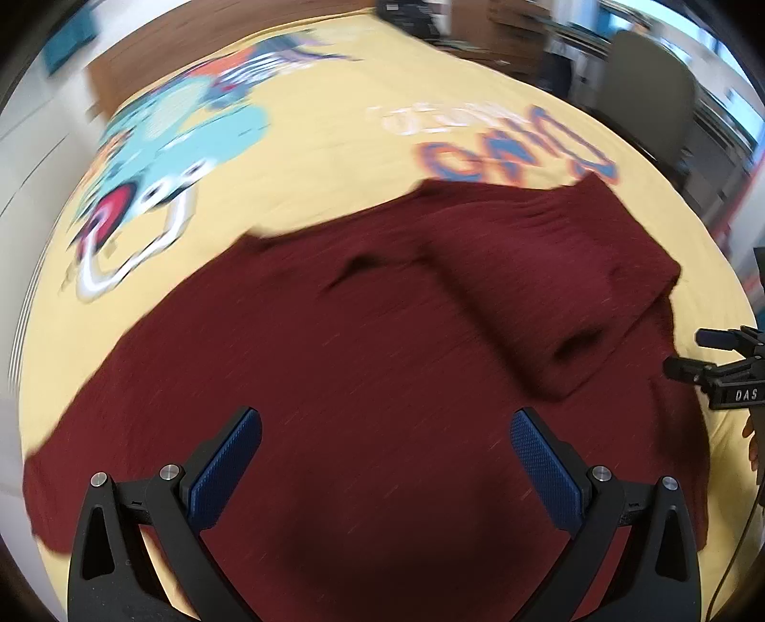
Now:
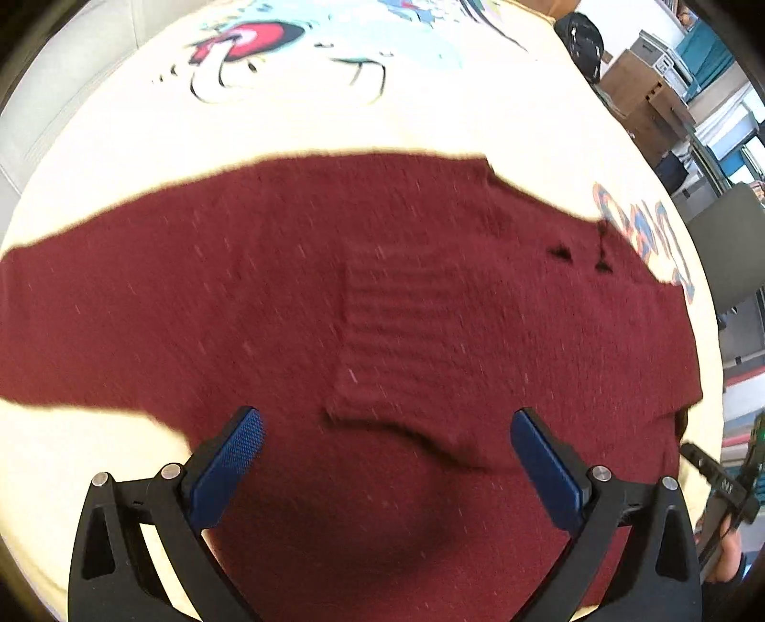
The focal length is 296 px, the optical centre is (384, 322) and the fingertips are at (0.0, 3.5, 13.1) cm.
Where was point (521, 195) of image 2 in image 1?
[300, 234]
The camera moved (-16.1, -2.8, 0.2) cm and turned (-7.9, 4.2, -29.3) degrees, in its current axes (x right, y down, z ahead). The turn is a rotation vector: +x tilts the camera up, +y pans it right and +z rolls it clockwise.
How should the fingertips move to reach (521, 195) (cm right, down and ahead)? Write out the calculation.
In image 1: (300, 234)
Lens distortion: too large to triangulate
Estimated depth ≈ 22.4 cm
Right of the camera ≈ 12.1 cm
Down from the camera ≈ -11.2 cm
From the fingertips = (right, down, depth) - fingertips = (12.1, -11.2, 22.4) - (0.0, 3.5, 13.1) = (12.1, -14.7, 9.3) cm
Between the fingers? no
